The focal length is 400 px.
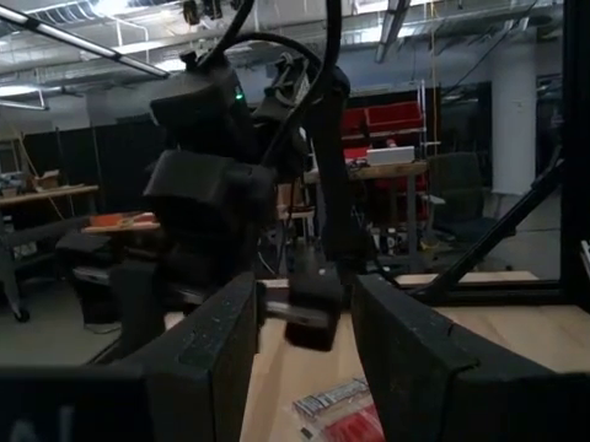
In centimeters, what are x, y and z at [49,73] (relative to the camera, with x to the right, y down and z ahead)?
(-305.0, -184.4, 476.6)

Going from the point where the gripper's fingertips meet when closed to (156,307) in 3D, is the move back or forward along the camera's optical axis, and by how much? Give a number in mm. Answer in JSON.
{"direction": "forward", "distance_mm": 124}

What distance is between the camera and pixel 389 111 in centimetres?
346.7

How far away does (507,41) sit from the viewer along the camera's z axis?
15.401ft

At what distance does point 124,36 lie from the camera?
4365 mm

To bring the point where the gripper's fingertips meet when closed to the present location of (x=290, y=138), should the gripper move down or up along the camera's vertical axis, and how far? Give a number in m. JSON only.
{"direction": "up", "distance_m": 0.088}

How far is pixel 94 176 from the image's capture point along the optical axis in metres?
4.038

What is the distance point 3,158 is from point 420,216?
4740 millimetres

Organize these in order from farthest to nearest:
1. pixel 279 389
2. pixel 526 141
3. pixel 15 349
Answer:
pixel 526 141 → pixel 15 349 → pixel 279 389

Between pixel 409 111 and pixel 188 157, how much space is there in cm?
352.7

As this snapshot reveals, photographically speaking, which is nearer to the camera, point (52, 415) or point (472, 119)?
point (52, 415)

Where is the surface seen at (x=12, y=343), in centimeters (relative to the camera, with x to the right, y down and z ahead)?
(-201.0, 87.2, 269.9)

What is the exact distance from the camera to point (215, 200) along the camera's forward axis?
211 millimetres

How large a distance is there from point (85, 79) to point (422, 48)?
4.118 meters

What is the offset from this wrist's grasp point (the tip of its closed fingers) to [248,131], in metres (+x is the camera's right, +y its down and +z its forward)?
(-0.038, -0.085, 0.178)

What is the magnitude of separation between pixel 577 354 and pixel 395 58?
4844 millimetres

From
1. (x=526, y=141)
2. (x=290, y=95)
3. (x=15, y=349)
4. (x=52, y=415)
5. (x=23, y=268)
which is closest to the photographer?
(x=52, y=415)

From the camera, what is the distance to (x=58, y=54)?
14.678 ft

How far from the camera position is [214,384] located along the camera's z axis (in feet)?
0.193

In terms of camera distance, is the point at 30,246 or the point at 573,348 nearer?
the point at 573,348

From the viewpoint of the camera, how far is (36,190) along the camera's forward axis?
3.538 meters

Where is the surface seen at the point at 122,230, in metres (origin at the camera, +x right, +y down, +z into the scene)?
(-1.303, 0.069, 2.928)

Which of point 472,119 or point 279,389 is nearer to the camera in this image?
point 279,389

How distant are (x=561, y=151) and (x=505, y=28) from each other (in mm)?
5010

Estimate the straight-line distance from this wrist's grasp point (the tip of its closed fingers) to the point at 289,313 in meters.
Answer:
0.134

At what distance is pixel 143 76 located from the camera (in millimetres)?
4880

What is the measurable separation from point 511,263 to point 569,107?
3.056 m
